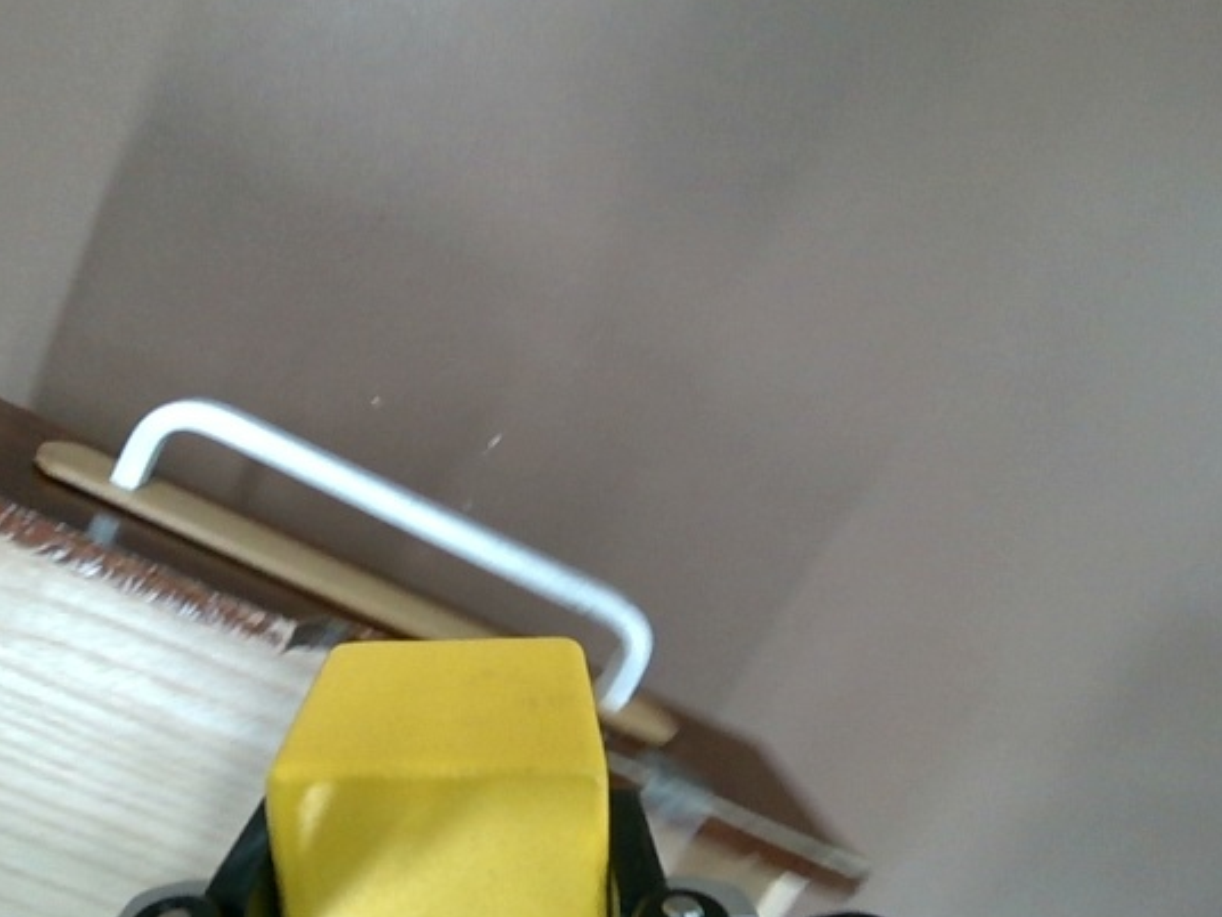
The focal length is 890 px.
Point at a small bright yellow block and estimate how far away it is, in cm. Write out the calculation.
Position in the image: (436, 794)
Opposite edges: (272, 844), (607, 844)
Size in the image = 607 − 272 = 335 px
Real size ≈ 4.9 cm
Distance from the camera = focal length × real size ÷ size in the image = 890 × 4.9 ÷ 335 = 13.0 cm
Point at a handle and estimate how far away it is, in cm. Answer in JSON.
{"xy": [208, 418], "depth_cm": 24.1}
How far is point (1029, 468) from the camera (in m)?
0.422
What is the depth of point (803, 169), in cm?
36.9
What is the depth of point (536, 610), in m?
0.423
